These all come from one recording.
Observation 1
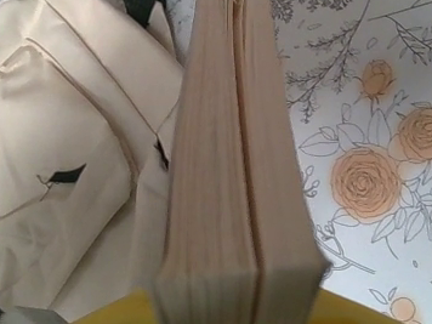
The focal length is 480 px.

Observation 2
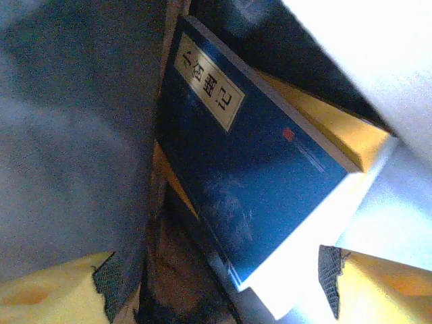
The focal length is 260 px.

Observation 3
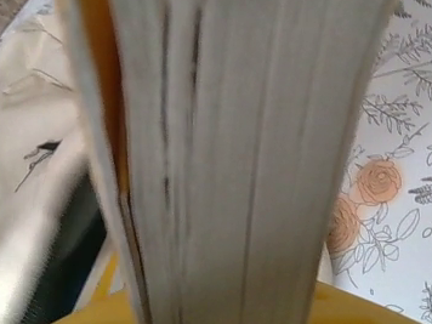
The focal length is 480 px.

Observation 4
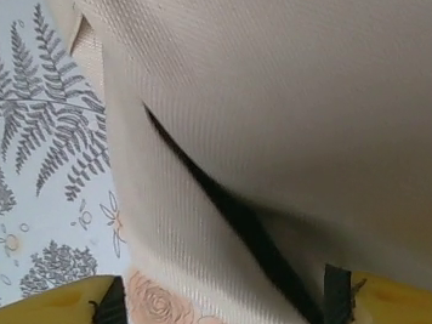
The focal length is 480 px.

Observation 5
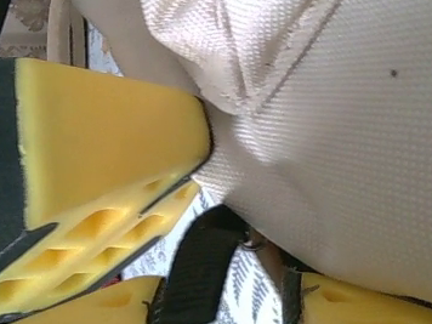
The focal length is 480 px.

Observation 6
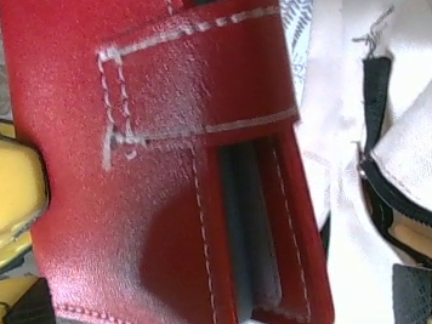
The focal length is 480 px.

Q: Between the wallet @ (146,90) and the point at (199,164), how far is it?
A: 1.8 cm
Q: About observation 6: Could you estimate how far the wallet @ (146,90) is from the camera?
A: 8.9 cm
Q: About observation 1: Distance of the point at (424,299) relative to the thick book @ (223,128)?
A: 21.5 cm
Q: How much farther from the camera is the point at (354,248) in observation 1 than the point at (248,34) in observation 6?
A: 18.3 cm
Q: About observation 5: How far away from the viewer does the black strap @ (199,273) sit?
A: 8.9 cm
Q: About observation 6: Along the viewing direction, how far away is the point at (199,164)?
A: 8.4 cm
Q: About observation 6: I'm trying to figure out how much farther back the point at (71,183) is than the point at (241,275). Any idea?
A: 2.1 cm
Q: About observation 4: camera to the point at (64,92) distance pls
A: 24.5 cm
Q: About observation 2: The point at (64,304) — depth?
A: 6.0 cm
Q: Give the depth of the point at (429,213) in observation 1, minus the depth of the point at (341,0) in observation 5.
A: 16.5 cm
